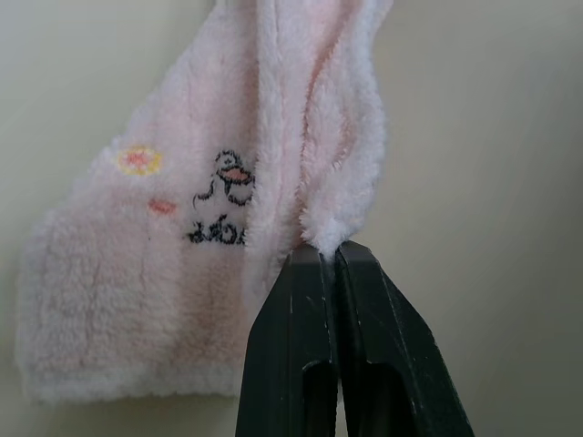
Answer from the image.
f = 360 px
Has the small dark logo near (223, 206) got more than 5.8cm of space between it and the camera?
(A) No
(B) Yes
B

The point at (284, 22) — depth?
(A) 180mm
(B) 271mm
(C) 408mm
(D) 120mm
D

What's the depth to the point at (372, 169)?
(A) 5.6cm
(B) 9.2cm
B

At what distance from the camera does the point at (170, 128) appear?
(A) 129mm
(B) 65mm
A

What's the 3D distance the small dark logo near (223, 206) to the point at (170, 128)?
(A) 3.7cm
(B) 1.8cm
A

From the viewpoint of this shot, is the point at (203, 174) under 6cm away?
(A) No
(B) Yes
A

